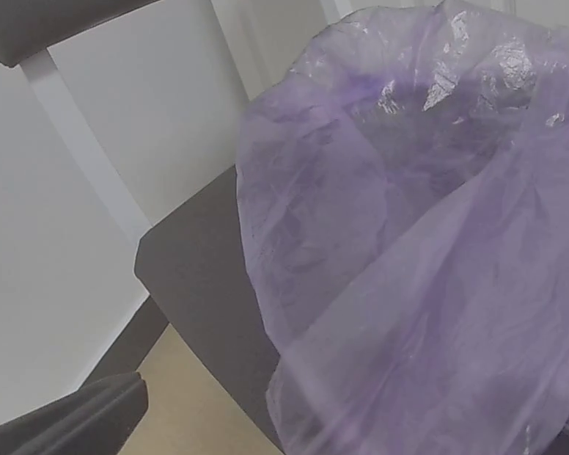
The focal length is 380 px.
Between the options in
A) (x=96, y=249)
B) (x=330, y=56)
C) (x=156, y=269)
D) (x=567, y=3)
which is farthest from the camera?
(x=96, y=249)

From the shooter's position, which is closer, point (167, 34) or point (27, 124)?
point (27, 124)

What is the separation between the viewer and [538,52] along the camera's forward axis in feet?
0.705

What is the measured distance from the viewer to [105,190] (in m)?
0.309

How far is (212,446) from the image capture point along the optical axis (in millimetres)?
603

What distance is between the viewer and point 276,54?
60.4 centimetres

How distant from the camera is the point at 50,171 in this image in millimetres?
603

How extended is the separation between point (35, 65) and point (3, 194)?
0.398m

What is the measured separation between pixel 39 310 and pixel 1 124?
31.8 centimetres

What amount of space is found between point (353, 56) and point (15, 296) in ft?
2.116

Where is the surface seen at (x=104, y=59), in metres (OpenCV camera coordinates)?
(-0.350, -0.312, 0.653)

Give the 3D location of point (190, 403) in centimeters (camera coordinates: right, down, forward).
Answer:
(-18.0, 33.2, 68.2)

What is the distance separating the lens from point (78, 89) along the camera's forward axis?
0.623 metres

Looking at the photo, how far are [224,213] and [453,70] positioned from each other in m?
0.203

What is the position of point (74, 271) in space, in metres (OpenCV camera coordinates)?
(-0.388, 0.084, 0.660)

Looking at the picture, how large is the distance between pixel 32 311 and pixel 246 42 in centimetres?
59.4

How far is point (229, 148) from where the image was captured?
3.210 feet

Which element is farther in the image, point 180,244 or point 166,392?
point 166,392

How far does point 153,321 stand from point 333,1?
2.354 ft

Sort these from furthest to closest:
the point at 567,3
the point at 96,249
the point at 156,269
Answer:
1. the point at 96,249
2. the point at 567,3
3. the point at 156,269

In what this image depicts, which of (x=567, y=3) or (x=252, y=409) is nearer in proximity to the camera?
(x=252, y=409)

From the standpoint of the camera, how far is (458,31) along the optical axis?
9.10 inches

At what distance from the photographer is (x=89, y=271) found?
68.7 centimetres
